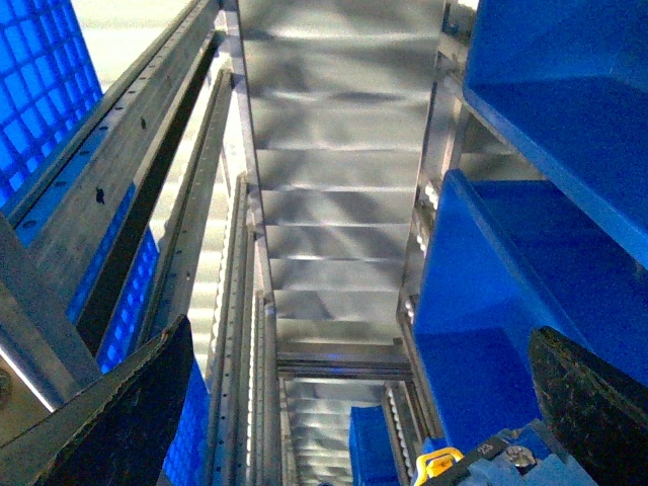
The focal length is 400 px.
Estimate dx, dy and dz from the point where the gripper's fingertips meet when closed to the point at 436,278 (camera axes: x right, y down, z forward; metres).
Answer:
(0.187, 0.031, 0.591)

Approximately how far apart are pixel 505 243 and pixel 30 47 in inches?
18.51

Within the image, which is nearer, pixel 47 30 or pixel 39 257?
pixel 39 257

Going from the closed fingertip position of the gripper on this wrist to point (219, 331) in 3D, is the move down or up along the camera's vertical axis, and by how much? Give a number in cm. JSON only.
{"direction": "down", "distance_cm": 14.1}

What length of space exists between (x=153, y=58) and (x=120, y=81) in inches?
3.70

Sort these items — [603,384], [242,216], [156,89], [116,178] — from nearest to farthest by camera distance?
1. [603,384]
2. [116,178]
3. [156,89]
4. [242,216]

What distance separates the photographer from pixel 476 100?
48.3 cm

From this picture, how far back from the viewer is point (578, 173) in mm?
326

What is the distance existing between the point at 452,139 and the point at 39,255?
3.713 feet

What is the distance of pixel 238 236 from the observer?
107.8 centimetres

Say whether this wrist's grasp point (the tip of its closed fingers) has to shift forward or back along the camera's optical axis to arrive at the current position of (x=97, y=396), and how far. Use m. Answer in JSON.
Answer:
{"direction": "back", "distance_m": 0.030}

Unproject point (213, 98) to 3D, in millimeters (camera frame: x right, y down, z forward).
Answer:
(-247, -334, 902)

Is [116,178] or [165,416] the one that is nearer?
[165,416]

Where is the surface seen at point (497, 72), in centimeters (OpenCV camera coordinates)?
(21.4, -21.5, 49.0)

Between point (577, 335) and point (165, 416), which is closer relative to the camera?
point (165, 416)

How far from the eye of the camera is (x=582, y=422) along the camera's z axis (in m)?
0.08

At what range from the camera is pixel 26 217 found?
0.24 m

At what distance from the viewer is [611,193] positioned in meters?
0.30

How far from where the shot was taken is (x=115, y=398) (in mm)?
69

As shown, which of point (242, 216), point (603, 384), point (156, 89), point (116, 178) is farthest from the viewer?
point (242, 216)

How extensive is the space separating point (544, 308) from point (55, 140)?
449mm

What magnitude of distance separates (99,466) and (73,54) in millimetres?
418

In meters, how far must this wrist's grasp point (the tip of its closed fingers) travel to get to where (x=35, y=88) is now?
0.35

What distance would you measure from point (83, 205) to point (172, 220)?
0.969 feet

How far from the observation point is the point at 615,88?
46.0cm

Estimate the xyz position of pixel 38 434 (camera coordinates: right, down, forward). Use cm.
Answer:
(-4.4, 2.9, 6.2)

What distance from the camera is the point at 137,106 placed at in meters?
0.38
